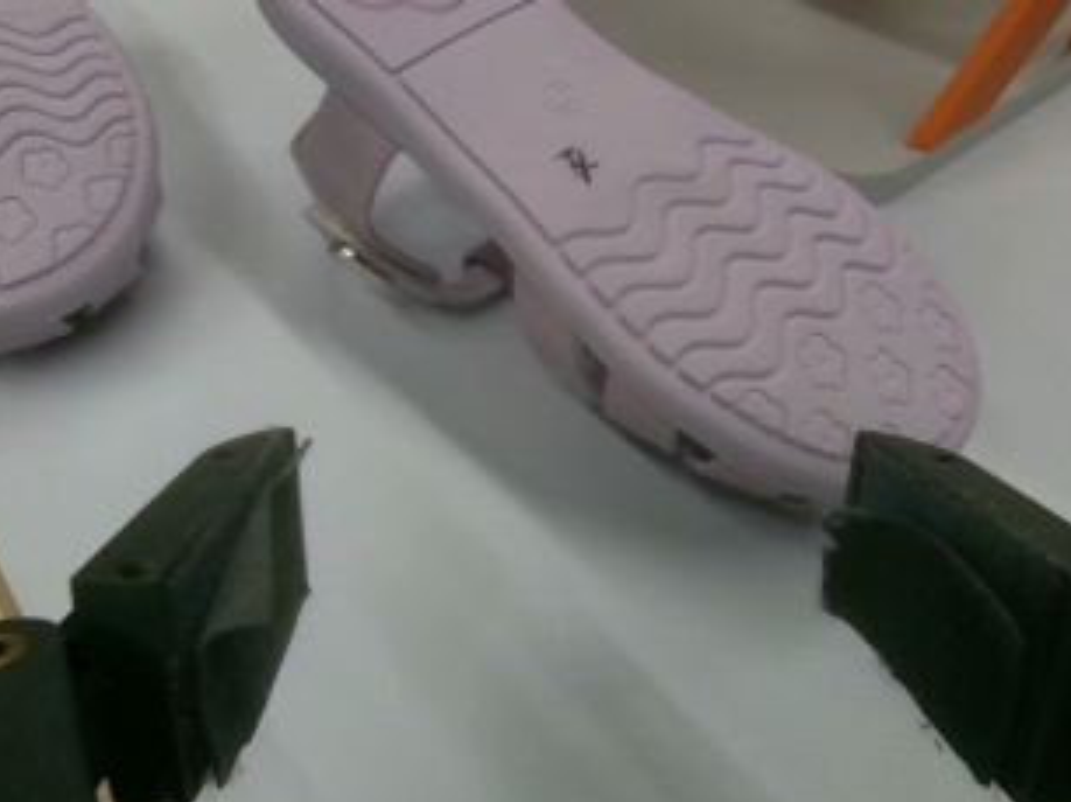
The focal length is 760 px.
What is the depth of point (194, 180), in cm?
23.3
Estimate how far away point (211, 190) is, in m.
0.230
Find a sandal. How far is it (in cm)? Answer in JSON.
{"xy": [733, 306], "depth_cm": 13.8}
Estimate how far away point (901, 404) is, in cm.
13.7
